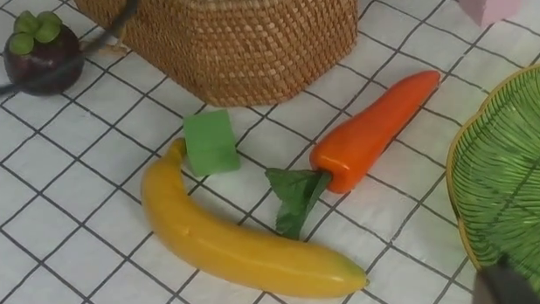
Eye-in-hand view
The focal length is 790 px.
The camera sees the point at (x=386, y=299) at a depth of 20.9 inches.
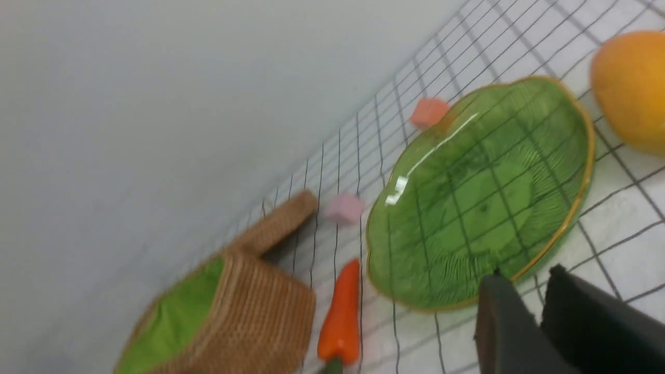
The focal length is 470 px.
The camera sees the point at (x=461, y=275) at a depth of 16.6 inches.
